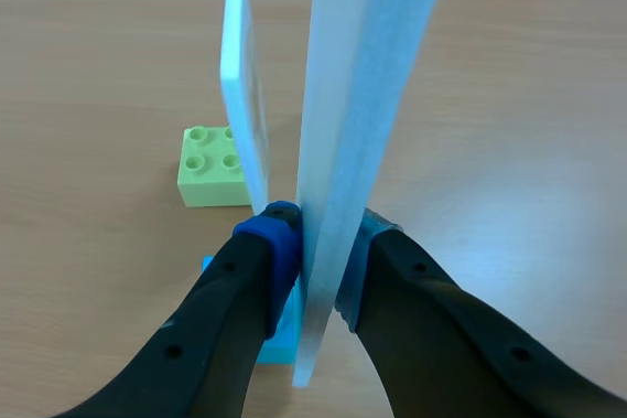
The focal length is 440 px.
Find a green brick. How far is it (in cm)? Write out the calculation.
Position in the image: (212, 178)
Edge pixels: (211, 128), (214, 205)
Size in the image = sqrt((214 - 211)^2 + (205 - 128)^2) = 77 px
True size: about 3.5 cm
Distance from the camera = focal length * true size / size in the image = 440 * 3.5 / 77 = 20.0 cm
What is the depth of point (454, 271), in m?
0.18
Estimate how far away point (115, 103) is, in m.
0.24
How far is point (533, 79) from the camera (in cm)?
24.6
